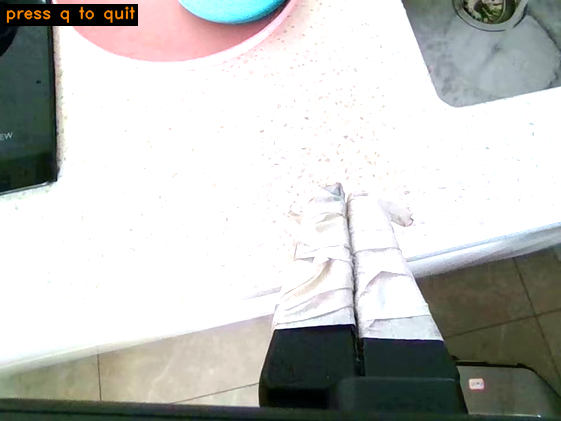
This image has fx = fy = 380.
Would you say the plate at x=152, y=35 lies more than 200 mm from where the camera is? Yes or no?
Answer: yes
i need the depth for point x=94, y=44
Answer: 303 mm
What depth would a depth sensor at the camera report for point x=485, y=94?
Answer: 277 mm
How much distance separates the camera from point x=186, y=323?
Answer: 306 mm
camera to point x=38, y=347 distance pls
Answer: 275 mm
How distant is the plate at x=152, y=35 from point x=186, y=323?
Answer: 231 mm
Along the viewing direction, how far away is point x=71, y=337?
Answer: 268 mm
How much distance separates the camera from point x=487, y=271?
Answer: 1148 mm
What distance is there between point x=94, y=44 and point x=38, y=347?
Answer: 227 mm
